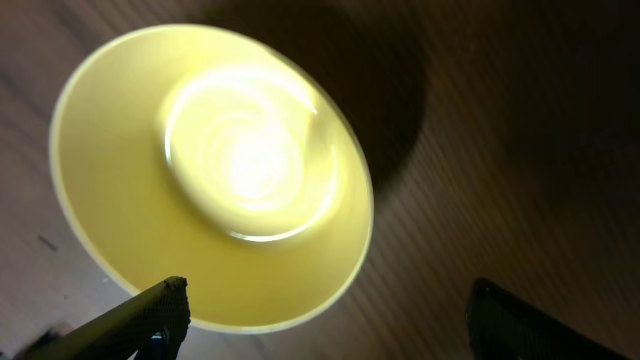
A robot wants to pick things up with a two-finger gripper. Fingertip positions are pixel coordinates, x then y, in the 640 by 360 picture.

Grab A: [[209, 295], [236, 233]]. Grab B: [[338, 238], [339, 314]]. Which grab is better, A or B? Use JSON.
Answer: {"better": "A", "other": "finger_hits_object"}

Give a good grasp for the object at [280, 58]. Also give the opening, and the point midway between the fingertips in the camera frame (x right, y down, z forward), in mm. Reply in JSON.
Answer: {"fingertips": [[57, 86], [189, 150]], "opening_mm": 62, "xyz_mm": [-85, -27, 139]}

